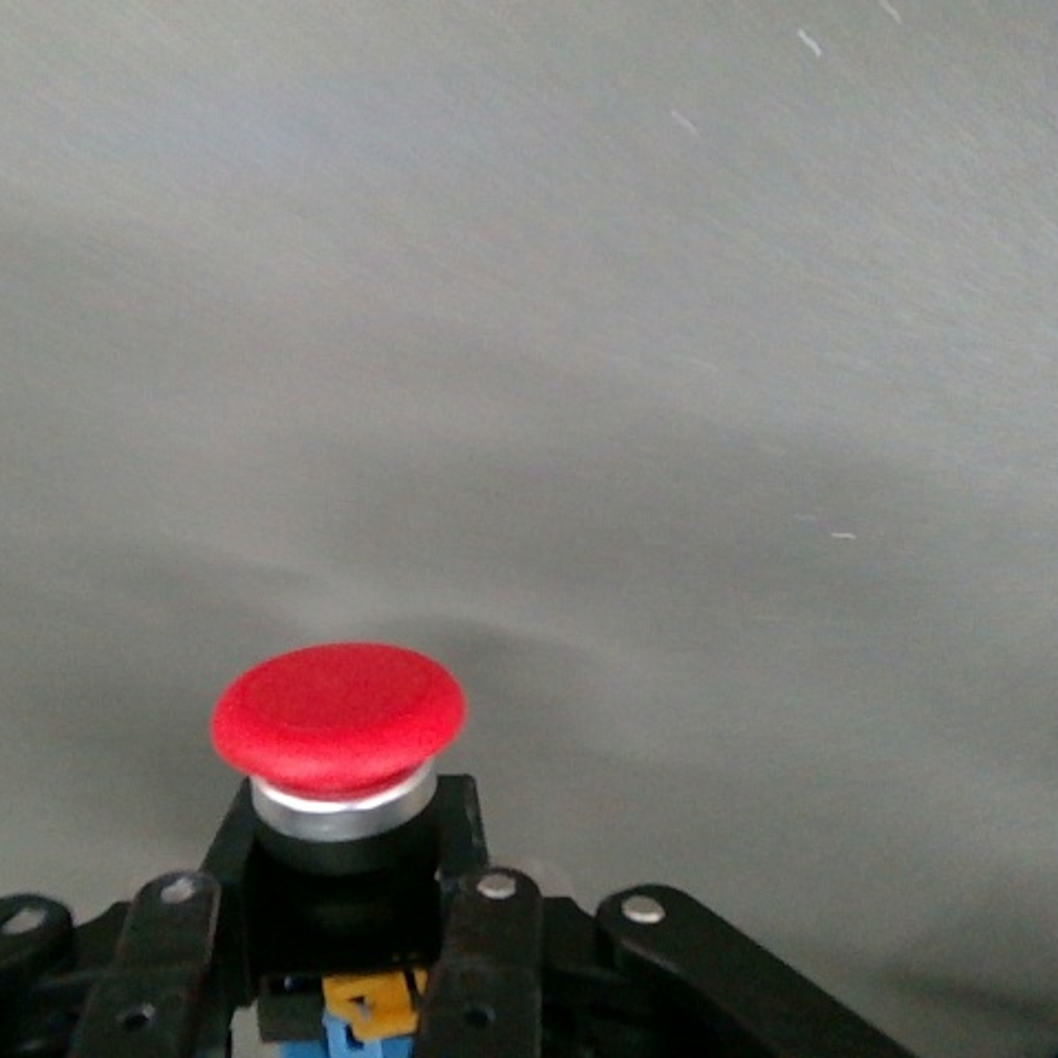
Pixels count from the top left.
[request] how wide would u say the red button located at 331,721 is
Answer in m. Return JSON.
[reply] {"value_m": 0.038}
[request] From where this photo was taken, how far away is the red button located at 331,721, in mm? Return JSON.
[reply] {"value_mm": 124}
